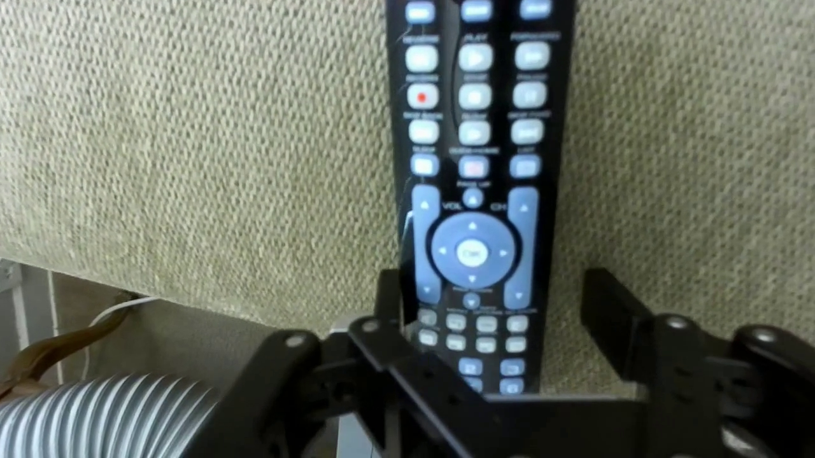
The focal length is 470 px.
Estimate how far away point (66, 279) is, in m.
1.017
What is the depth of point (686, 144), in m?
0.149
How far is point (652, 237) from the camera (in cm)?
15.9
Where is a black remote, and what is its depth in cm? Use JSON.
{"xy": [479, 51], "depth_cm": 11.4}
